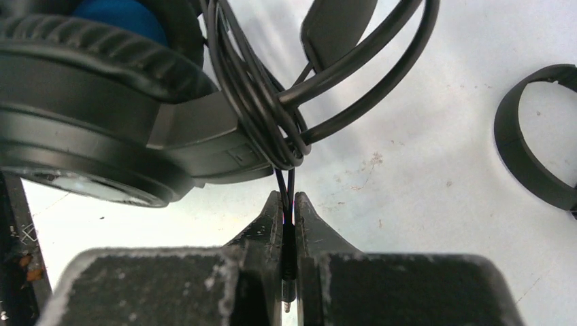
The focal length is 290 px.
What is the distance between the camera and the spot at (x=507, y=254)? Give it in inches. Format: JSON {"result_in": 10.0}
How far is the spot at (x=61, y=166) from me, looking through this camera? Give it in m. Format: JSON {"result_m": 0.104}
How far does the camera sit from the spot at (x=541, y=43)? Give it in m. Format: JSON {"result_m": 0.322}
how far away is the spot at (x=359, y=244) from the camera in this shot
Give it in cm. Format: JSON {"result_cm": 24.0}
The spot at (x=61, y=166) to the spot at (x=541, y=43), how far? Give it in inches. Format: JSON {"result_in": 17.4}
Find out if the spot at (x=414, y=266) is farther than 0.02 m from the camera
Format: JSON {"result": true}
